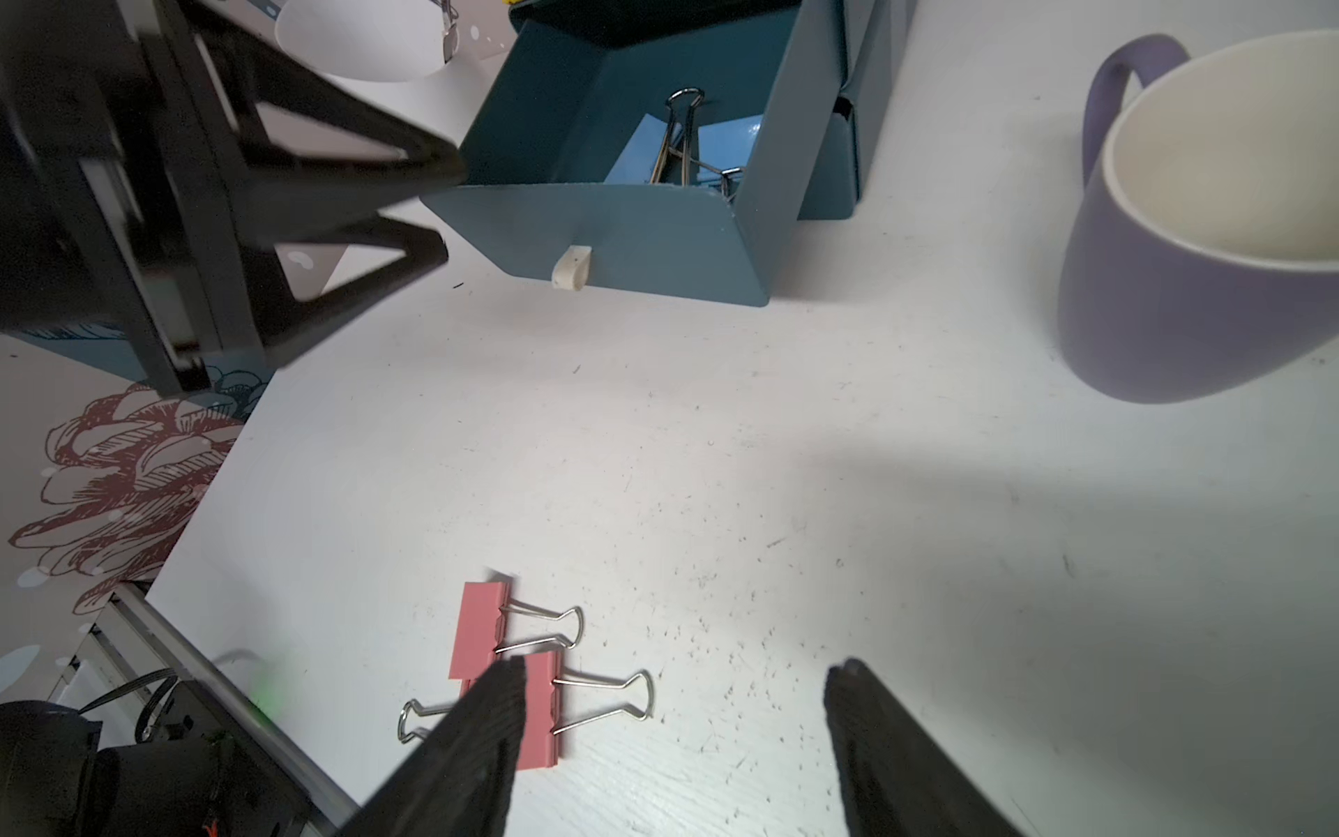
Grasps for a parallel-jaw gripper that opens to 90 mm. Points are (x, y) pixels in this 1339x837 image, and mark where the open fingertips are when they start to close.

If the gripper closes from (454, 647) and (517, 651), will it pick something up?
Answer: Yes

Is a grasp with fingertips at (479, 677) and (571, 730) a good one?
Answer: No

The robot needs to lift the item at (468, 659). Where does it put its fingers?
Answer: [[455, 624], [524, 626]]

